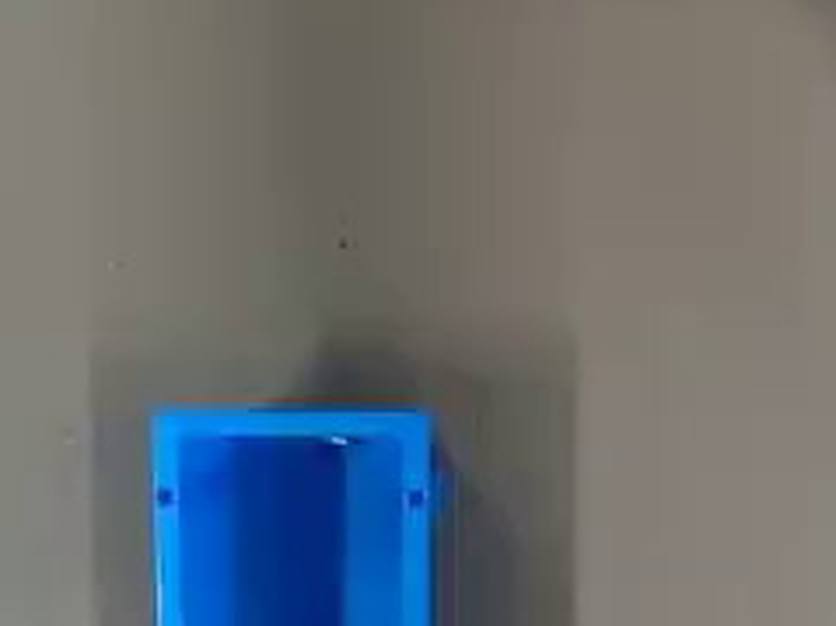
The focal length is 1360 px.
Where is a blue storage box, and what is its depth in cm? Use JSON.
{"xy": [292, 515], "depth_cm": 63.0}
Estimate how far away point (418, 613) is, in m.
0.557
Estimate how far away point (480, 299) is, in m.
0.623
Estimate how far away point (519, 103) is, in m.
0.614
